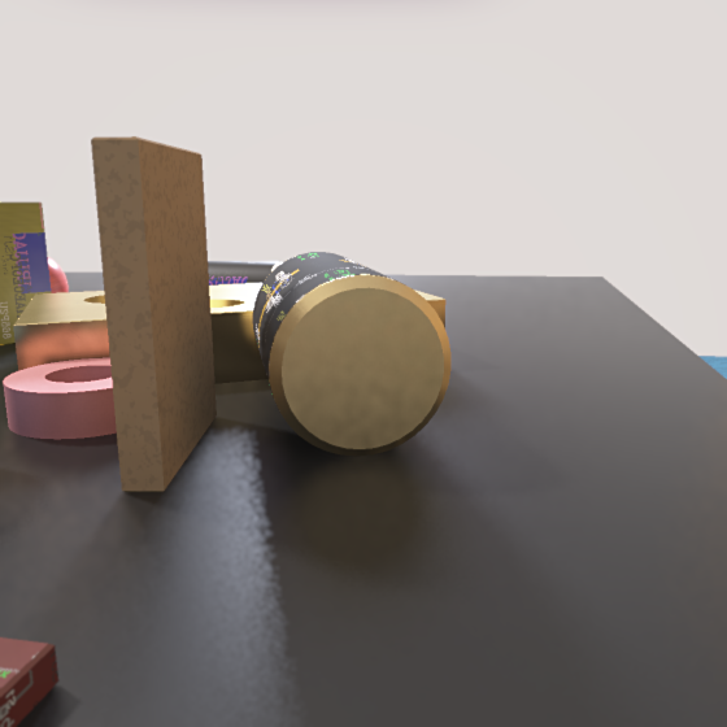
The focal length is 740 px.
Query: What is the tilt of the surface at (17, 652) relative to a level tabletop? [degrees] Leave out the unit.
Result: 0
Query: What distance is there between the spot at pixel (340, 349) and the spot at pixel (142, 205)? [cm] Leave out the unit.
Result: 8.0
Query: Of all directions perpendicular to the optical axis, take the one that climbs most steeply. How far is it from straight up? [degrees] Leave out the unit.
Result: 13
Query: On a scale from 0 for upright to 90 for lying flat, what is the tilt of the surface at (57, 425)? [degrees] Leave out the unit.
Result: 0
